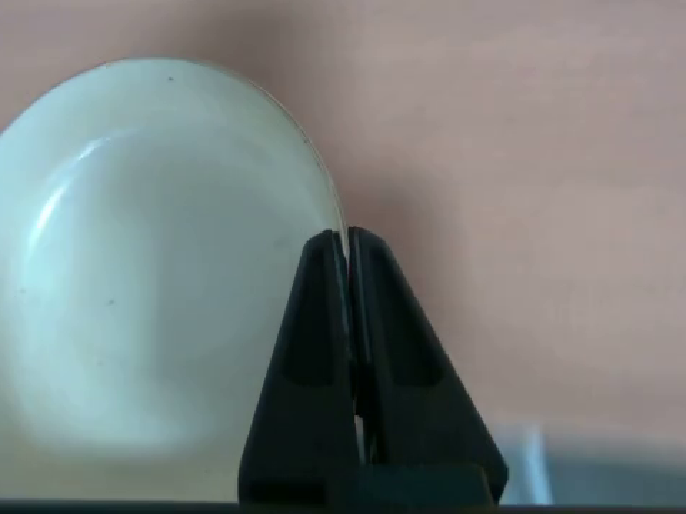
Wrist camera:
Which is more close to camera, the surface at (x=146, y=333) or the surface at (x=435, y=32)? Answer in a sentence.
In this photo, of the surface at (x=146, y=333) and the surface at (x=435, y=32), the one closer to the camera is the surface at (x=146, y=333).
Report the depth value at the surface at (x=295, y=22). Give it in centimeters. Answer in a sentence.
The estimated depth of the surface at (x=295, y=22) from the camera is 19.1 centimeters.
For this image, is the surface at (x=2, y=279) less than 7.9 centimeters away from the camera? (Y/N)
N.
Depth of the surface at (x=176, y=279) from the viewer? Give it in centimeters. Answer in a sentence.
From the lens, the surface at (x=176, y=279) is about 15.9 centimeters away.
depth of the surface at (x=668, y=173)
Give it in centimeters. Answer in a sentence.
From the lens, the surface at (x=668, y=173) is about 16.3 centimeters away.
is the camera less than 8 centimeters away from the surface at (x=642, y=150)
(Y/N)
N.
